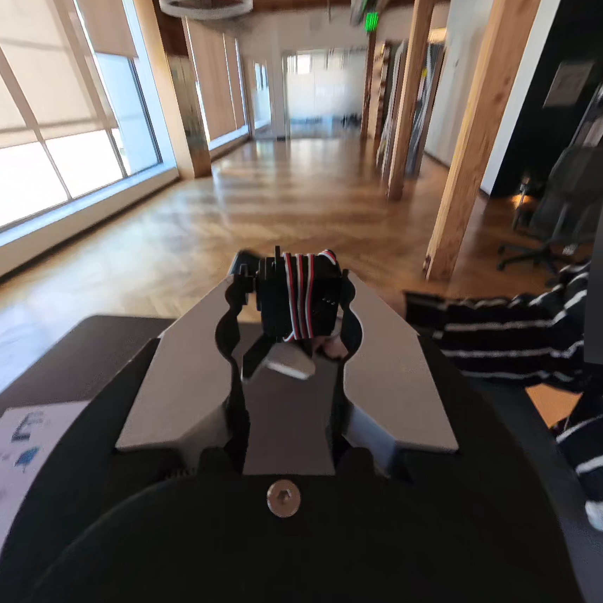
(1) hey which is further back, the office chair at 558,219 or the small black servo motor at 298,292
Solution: office chair
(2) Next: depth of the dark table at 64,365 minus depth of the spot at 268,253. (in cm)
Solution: -259
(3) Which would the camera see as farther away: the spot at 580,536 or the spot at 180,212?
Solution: spot at 180,212
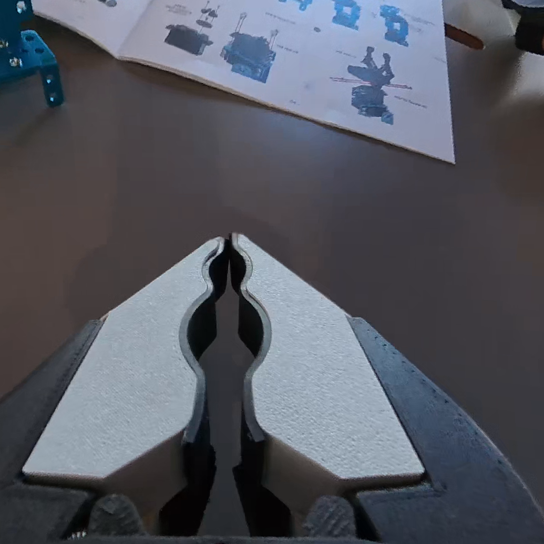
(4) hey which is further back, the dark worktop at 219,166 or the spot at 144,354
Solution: dark worktop at 219,166
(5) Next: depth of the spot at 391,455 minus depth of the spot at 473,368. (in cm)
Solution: -13
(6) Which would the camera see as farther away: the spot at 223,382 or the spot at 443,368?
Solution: spot at 443,368
